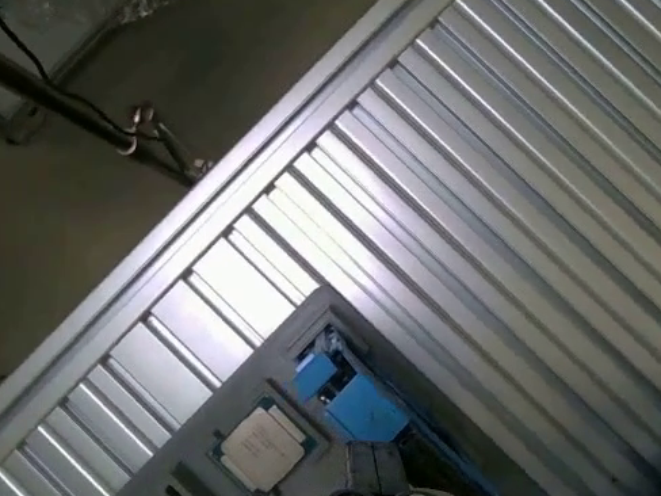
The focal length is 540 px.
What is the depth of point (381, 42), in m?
0.365
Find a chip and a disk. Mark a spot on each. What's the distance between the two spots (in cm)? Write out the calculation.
Chip: pixel (260, 445), depth ≈ 32.7 cm
Disk: pixel (350, 401), depth ≈ 19.2 cm
Offset in the image plane ≈ 8.2 cm
Depth offset = 32.7 − 19.2 = 13.5 cm
Straight-line distance = √(offset in the image plane² + depth offset²) = √(8.2² + 13.5²) = 15.8 cm
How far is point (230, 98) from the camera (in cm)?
119.3
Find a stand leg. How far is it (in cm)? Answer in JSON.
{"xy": [88, 117], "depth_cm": 42.6}
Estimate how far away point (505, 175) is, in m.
0.361
